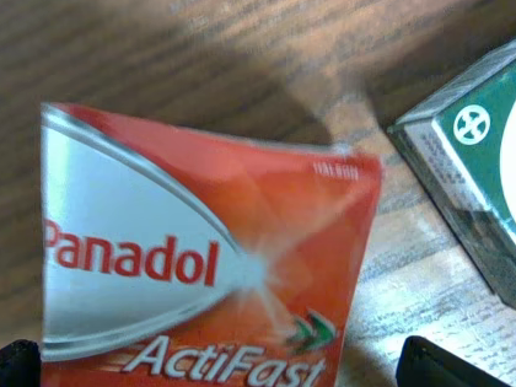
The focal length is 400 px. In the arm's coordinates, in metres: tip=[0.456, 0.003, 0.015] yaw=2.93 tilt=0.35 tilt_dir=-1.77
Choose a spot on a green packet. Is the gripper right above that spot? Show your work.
Green packet: pixel (498, 139)
Where the gripper would land: (207, 359)
Error right in the image ≈ 0.063 m
Error up in the image ≈ 0.052 m
Image right, in the arm's axes = (cos(yaw), sin(yaw)) = (cos(2.93), sin(2.93)) = (-0.978, 0.210)
Image up, in the arm's axes = (-sin(yaw), cos(yaw)) = (-0.210, -0.978)
Move = error right × image right + error up × image up = 0.063 × (-0.978, 0.210) + 0.052 × (-0.210, -0.978) = (-0.073, -0.038) m
New position = tip + move = (0.456, 0.003) + (-0.073, -0.038) = (0.383, -0.035) m
Length of the move = √((-0.073)² + (-0.038)²) = 0.082 m
Lined up (within 0.02 m)? 0.082 ≥ 0.02, so no
